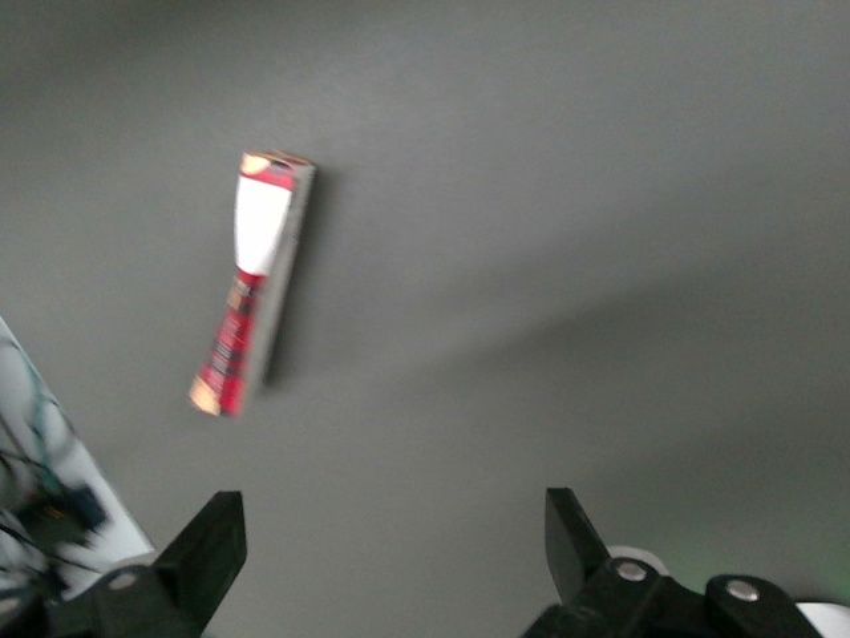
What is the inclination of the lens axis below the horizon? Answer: about 74 deg
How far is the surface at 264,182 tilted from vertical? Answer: about 89 deg
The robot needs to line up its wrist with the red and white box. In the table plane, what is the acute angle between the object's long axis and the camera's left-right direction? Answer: about 70 deg
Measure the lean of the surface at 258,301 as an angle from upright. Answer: about 19 deg
